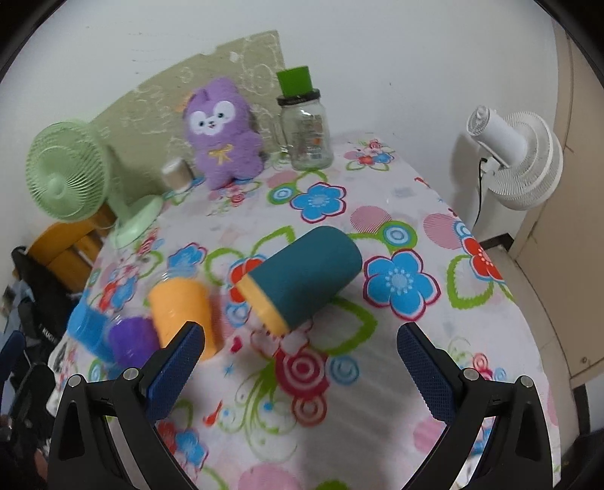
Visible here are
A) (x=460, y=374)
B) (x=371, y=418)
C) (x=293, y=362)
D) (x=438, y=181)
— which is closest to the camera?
(x=460, y=374)

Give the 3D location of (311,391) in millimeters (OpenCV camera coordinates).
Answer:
(10, 114, 176)

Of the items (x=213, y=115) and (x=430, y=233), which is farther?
(x=213, y=115)

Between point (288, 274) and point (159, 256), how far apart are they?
0.910 feet

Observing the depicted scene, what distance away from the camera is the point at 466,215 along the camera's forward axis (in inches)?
29.13

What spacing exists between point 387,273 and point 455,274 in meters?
0.079

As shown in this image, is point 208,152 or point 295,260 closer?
point 295,260

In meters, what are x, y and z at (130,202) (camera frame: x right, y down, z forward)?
(-0.475, -0.157, 0.510)

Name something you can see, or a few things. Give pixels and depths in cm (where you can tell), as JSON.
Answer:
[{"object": "upside-down orange plastic cup", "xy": [185, 313], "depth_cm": 19.2}, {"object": "purple plush rabbit", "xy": [222, 132], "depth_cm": 36.3}, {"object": "pale green desk fan", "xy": [62, 177]}, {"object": "green lid", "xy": [295, 82], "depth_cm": 28.5}, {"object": "flowered tablecloth", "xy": [400, 381], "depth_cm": 16.3}]

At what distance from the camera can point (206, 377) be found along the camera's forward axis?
20.0 cm

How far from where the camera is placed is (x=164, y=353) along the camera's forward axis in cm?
7.9

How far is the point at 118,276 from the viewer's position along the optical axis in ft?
1.125

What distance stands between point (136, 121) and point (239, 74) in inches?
10.28

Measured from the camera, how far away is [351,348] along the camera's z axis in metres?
0.193

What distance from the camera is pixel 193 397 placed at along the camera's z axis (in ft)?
0.614

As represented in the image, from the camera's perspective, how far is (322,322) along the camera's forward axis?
8.50 inches

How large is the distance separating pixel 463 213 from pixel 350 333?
2.701 ft

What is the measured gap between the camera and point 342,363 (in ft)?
0.609
